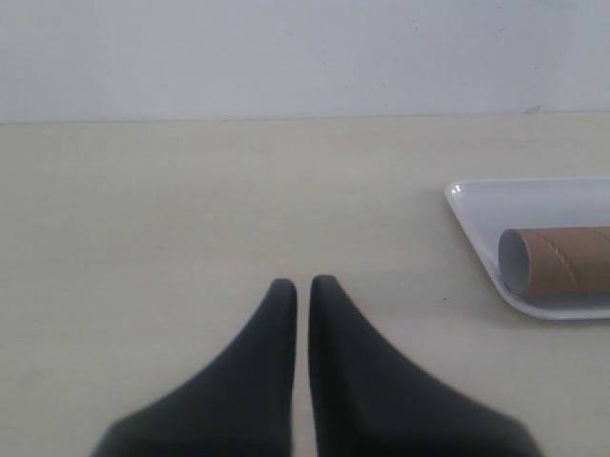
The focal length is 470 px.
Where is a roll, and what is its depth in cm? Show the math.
Location: (564, 259)
Edge pixels: (553, 227), (555, 293)
Apparent span = √((555 − 553)² + (293 − 227)²) = 66 px
Actual span ≈ 4.9 cm
Depth = focal length × actual span / apparent span = 470 × 4.9 / 66 = 34.9 cm
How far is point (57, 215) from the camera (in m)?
0.478
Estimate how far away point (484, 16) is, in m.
0.611
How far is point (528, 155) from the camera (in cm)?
57.7
